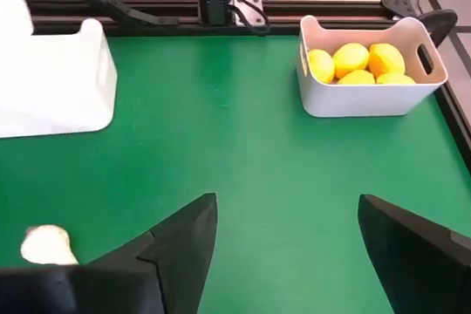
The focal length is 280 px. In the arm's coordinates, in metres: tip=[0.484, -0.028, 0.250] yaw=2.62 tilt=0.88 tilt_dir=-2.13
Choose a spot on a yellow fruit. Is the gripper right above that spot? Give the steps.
Yellow fruit: at (351, 57)
Where the gripper would land: (258, 282)
Offset right in the picture ≈ 0.138 m
Offset up in the picture ≈ 0.318 m
Picture right, in the arm's axes = (cos(yaw), sin(yaw)) = (cos(2.62), sin(2.62)) = (-0.867, 0.498)
Picture up, in the arm's axes = (-sin(yaw), cos(yaw)) = (-0.498, -0.867)
Move = offset right × picture right + offset up × picture up = 0.138 × (-0.867, 0.498) + 0.318 × (-0.498, -0.867) = (-0.278, -0.207) m
Goal = tip + move = (0.484, -0.028) + (-0.278, -0.207) = (0.206, -0.235) m
Length of the move = √((-0.278)² + (-0.207)²) = 0.347 m
Lined up (within 0.02 m)? 0.347 ≥ 0.02, so no
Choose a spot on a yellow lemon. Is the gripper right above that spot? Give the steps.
Yellow lemon: at (358, 77)
Where the gripper would land: (258, 282)
Offset right in the picture ≈ 0.145 m
Offset up in the picture ≈ 0.281 m
Picture right, in the arm's axes = (cos(yaw), sin(yaw)) = (cos(2.62), sin(2.62)) = (-0.867, 0.498)
Picture up, in the arm's axes = (-sin(yaw), cos(yaw)) = (-0.498, -0.867)
Move = offset right × picture right + offset up × picture up = 0.145 × (-0.867, 0.498) + 0.281 × (-0.498, -0.867) = (-0.266, -0.171) m
Goal = tip + move = (0.484, -0.028) + (-0.266, -0.171) = (0.218, -0.199) m
Length of the move = √((-0.266)² + (-0.171)²) = 0.316 m
Lined up (within 0.02 m)? 0.316 ≥ 0.02, so no
